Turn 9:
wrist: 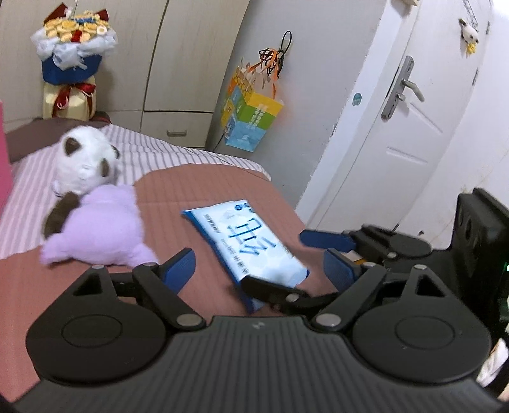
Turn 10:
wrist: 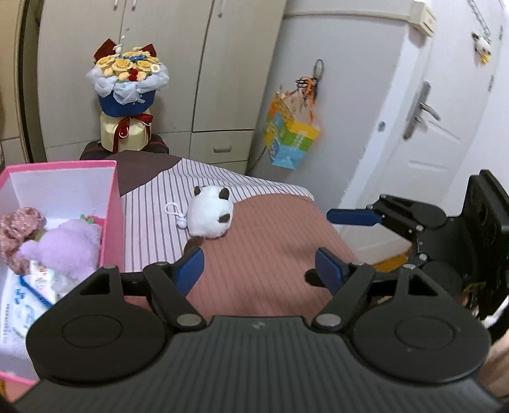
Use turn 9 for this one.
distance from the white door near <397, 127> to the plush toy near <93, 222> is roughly 84.1 cm
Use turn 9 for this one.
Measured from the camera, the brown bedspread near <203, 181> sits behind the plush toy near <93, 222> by 17.0 cm.
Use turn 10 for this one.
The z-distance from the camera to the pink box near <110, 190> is 24.0 cm.
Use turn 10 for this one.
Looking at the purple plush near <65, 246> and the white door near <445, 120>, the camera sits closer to the purple plush.
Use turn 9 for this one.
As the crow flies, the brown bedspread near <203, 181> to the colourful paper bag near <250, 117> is 41.5 cm.
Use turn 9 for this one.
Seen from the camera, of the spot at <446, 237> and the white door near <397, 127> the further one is the spot at <446, 237>.
